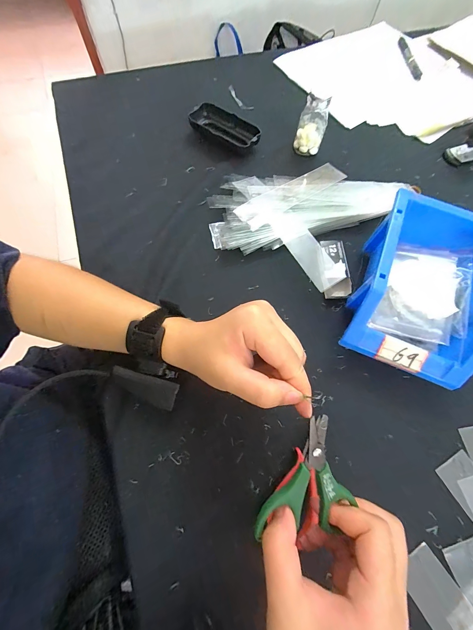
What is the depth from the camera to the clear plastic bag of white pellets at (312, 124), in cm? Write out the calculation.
Edge pixels: (319, 97), (304, 156)
Actual span across the view ≈ 8.8 cm
Span in pixels = √((319 - 304)² + (156 - 97)²) = 61 px
Focal length ≈ 270 px
Depth = focal length · actual span / span in pixels = 270 · 8.8 / 61 = 39.0 cm
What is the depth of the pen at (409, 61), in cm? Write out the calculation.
Edge pixels: (399, 38), (420, 80)
Actual span across the view ≈ 8.8 cm
Span in pixels = √((420 - 399)² + (80 - 38)²) = 47 px
Depth = focal length · actual span / span in pixels = 270 · 8.8 / 47 = 50.6 cm
